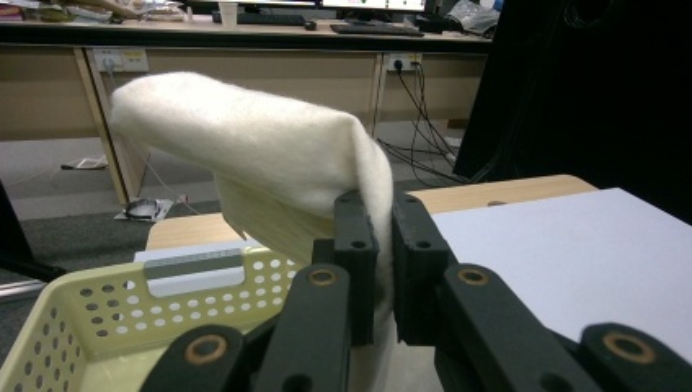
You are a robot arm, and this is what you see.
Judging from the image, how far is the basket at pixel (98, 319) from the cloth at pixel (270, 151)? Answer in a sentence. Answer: A straight line from the basket at pixel (98, 319) to the cloth at pixel (270, 151) would be 28.1 centimetres long.
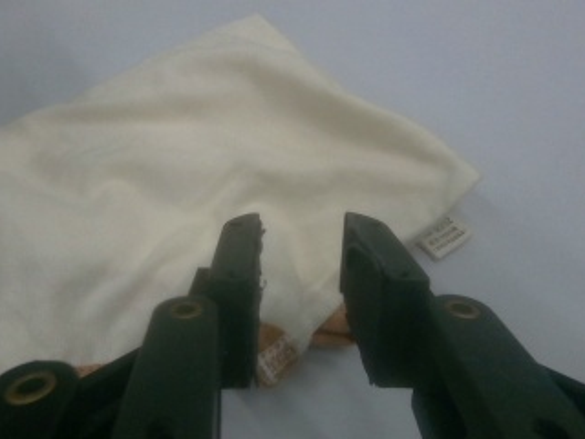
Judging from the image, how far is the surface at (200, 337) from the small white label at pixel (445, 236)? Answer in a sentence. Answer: A straight line from the surface at (200, 337) to the small white label at pixel (445, 236) would be 11.9 centimetres long.
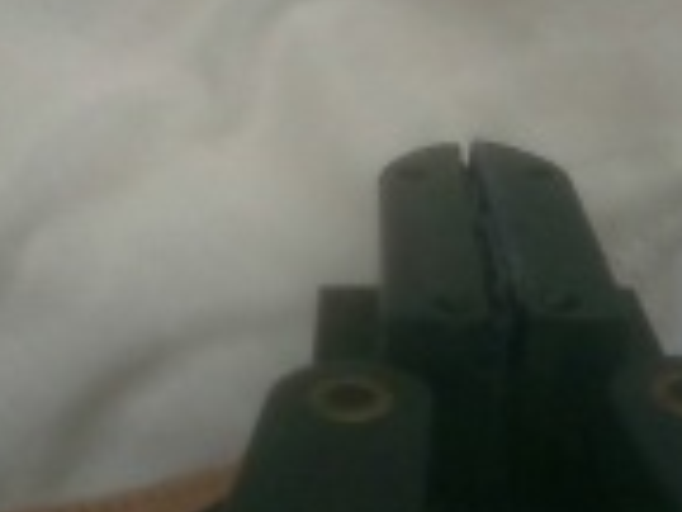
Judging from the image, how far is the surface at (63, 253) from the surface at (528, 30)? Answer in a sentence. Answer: A straight line from the surface at (63, 253) to the surface at (528, 30) would be 4.8 centimetres long.
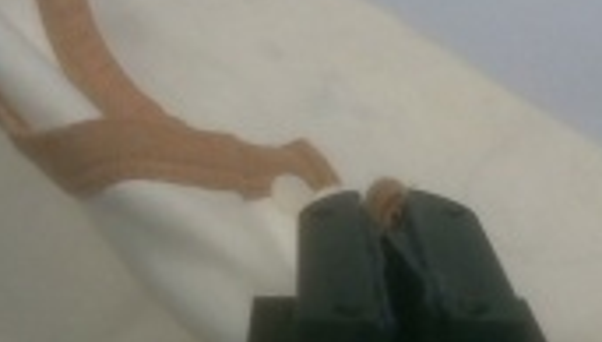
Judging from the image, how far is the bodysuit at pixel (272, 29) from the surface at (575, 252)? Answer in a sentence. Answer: A straight line from the bodysuit at pixel (272, 29) to the surface at (575, 252) would be 13.2 centimetres long.
